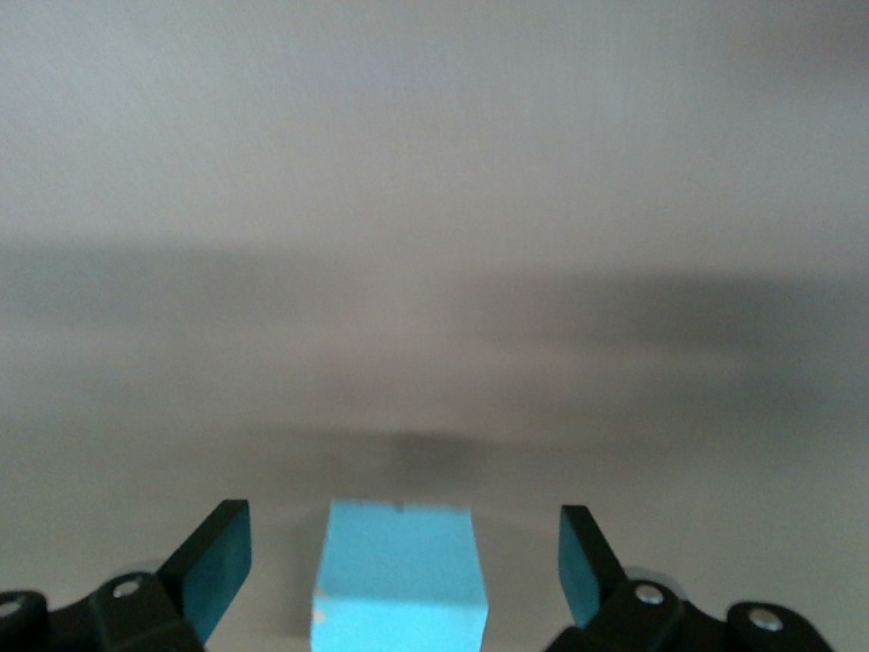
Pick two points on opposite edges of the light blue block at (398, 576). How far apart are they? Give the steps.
Real size ≈ 4.8 cm
Opposite edges: (317, 576), (482, 576)
Size in pixels = 482 − 317 = 165 px
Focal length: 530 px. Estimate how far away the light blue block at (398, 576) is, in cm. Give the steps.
Distance from the camera = focal length × real size ÷ size in pixels = 530 × 4.8 ÷ 165 = 15.4 cm
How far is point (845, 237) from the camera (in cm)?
20.2
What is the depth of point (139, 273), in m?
0.194
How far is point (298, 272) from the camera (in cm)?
19.6
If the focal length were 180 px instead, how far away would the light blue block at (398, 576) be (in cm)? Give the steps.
Distance from the camera = focal length × real size ÷ size in pixels = 180 × 4.8 ÷ 165 = 5.2 cm
